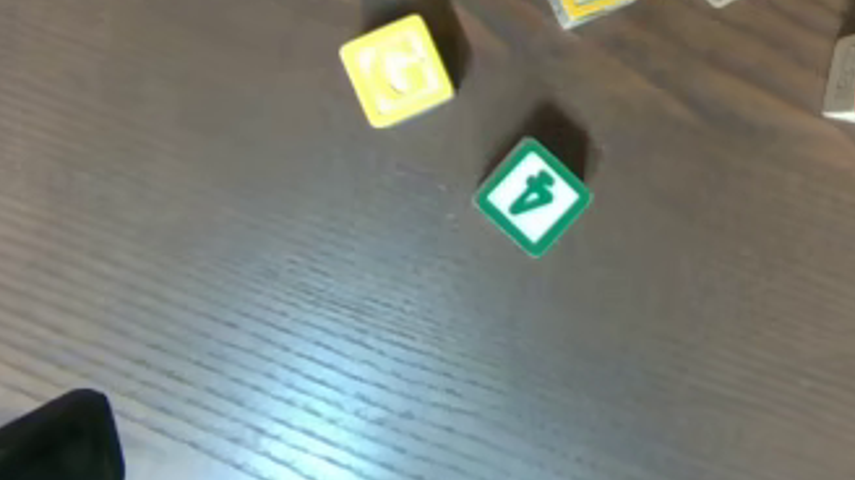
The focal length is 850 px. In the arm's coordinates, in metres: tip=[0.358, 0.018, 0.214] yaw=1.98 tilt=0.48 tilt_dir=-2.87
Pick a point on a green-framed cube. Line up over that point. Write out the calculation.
Green-framed cube: pixel (535, 196)
Going straight down, the gripper lands at: (483, 240)
Offset right in the picture ≈ 0.017 m
Offset up in the picture ≈ 0.018 m
Picture right, in the arm's axes = (cos(yaw), sin(yaw)) = (cos(1.98), sin(1.98)) = (-0.398, 0.917)
Picture up, in the arm's axes = (-sin(yaw), cos(yaw)) = (-0.917, -0.398)
Move = offset right * picture right + offset up * picture up = 0.017 * (-0.398, 0.917) + 0.018 * (-0.917, -0.398) = (-0.023, 0.008) m
Target = tip + move = (0.358, 0.018) + (-0.023, 0.008) = (0.335, 0.026) m
Distance to move = sqrt((-0.023)^2 + 0.008^2) = 0.024 m
Lined up before the move (within 0.02 m)? 0.024 >= 0.02, so no
